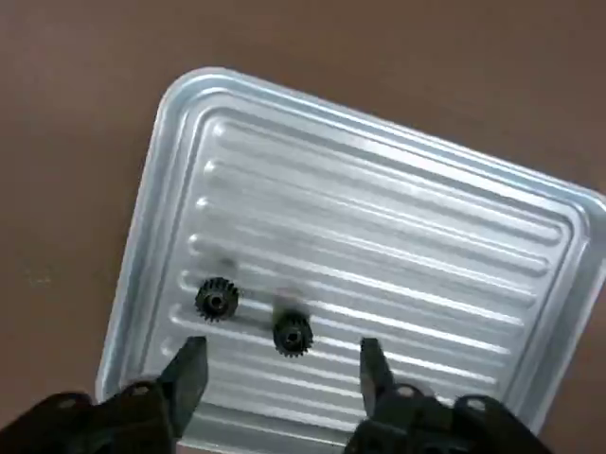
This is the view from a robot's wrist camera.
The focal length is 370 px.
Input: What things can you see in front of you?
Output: I can see two small black gears, a ribbed silver metal tray, a brown surface and my own black gripper fingers.
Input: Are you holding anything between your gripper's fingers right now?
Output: No, there is nothing held between my gripper's fingers.
Input: Say how far the tray at pixel (398, 236) is from the point at (352, 325). Give it in inches.
Output: 2.2 inches
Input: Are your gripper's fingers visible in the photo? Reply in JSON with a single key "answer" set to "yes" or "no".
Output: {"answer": "yes"}
Input: What's the distance to the tray at pixel (398, 236) from the camera position (inches)?
Output: 8.0 inches
Input: What is the true 3D distance from the point at (399, 359) to the point at (349, 175) (inches)?
Output: 4.4 inches
Input: So how far is the point at (339, 374) from the point at (334, 26) (inches)?
Output: 7.4 inches
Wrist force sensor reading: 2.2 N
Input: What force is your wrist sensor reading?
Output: My wrist force sensor is reading 2.2 N.
